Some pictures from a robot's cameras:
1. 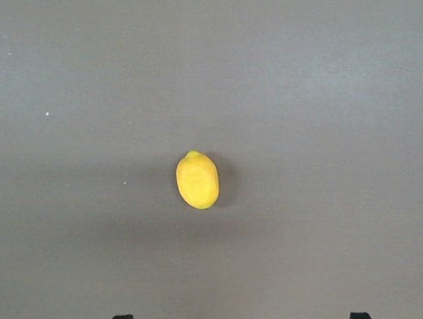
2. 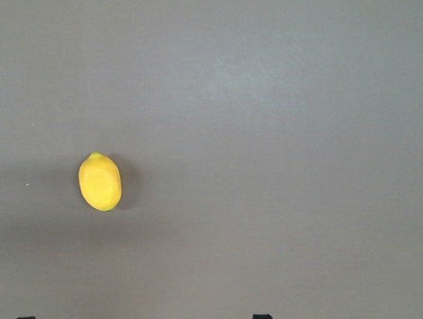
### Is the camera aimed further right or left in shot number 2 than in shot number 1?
right

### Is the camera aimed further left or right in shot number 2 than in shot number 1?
right

